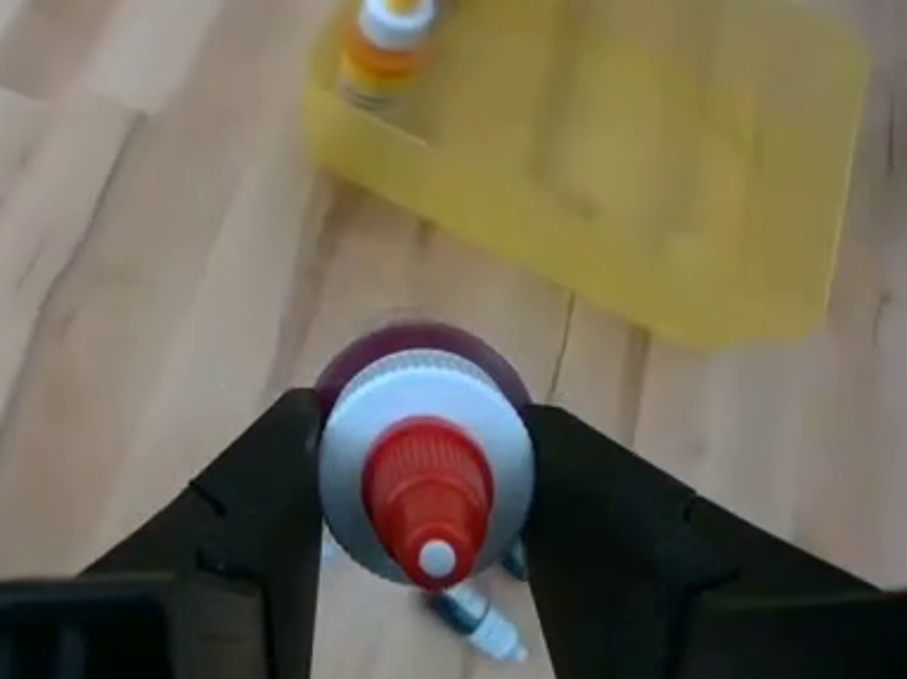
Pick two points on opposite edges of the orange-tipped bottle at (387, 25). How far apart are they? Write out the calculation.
Real size ~ 2.8 cm
Edge pixels: (359, 15), (425, 39)
Size in pixels = sqrt((425 - 359)**2 + (39 - 15)**2) = 70 px
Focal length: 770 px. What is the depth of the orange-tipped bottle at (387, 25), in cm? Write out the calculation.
Distance = focal length * real size / size in pixels = 770 * 2.8 / 70 = 30.8 cm
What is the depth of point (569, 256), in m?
0.36
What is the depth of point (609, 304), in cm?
38.0
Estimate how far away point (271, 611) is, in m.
0.07
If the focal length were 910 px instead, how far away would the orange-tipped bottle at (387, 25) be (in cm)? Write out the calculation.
Distance = focal length * real size / size in pixels = 910 * 2.8 / 70 = 36.4 cm
